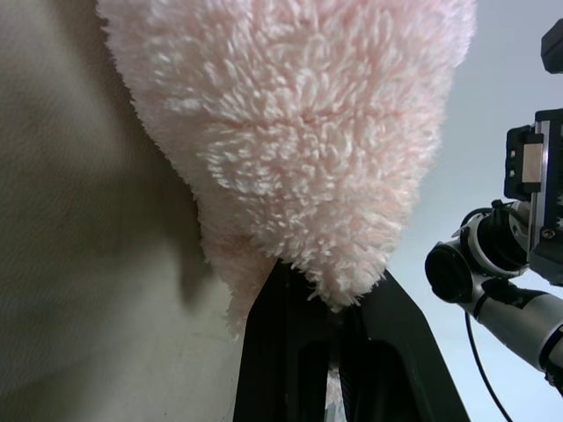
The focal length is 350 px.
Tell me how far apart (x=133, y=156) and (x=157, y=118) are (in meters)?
0.025

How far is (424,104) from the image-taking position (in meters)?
0.061

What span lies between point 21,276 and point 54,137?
1.12 inches

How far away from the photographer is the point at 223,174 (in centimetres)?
6.1

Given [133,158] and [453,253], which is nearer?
[133,158]

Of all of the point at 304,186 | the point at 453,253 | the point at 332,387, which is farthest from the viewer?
the point at 453,253

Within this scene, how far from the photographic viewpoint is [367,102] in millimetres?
58

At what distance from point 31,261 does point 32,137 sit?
25 mm

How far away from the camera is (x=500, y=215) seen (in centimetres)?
29.2

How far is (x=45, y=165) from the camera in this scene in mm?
69

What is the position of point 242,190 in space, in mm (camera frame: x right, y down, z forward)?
(-7, -4, 61)

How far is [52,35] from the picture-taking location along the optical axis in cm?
6.5

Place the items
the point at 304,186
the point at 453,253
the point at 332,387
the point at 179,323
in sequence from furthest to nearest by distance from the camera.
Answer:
the point at 453,253 > the point at 179,323 > the point at 332,387 > the point at 304,186

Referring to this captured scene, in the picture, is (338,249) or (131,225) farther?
(131,225)

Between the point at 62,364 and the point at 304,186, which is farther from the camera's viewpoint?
the point at 62,364

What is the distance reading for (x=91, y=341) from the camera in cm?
8.6

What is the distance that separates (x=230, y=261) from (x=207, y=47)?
0.063 metres

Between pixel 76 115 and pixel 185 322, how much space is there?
0.077 meters

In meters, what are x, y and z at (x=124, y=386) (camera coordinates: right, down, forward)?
(-0.045, 0.050, 0.099)

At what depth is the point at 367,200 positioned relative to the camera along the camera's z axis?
6.1cm

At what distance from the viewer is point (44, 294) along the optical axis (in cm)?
7.3

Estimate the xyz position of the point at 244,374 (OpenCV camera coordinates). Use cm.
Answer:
(-0.6, 2.8, 6.0)

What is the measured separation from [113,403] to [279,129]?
0.090 metres
